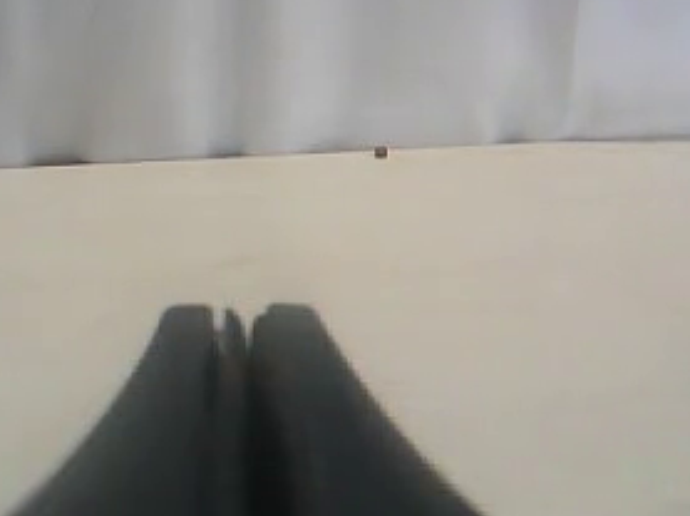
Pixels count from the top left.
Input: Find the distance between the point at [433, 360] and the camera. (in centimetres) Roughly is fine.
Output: The camera is 51 centimetres from the point at [433, 360].
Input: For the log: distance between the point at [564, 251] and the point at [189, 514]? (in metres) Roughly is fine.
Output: Straight line: 0.52 metres.
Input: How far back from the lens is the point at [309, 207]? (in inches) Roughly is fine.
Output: The camera is 25 inches from the point at [309, 207].
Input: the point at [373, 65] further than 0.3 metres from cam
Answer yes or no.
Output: yes
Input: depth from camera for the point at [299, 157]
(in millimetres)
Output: Its depth is about 680 millimetres.
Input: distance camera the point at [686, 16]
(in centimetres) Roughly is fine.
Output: I'd say 66 centimetres.
